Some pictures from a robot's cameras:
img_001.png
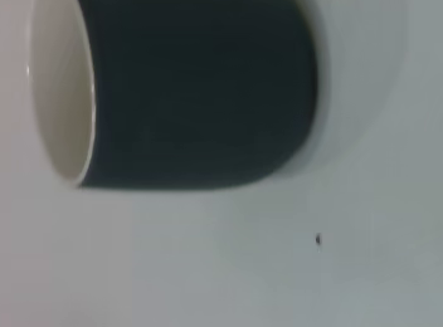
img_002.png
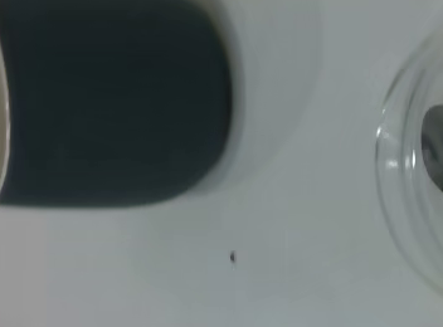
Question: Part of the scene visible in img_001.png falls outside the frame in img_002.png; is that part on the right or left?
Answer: left

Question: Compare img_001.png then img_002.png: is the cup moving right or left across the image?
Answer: left

